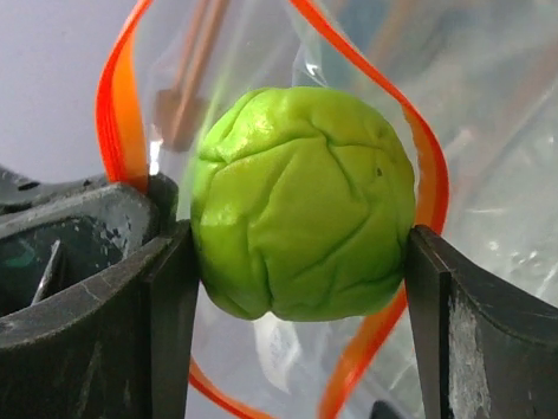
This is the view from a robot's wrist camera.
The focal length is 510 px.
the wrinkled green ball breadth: 0.06 meters
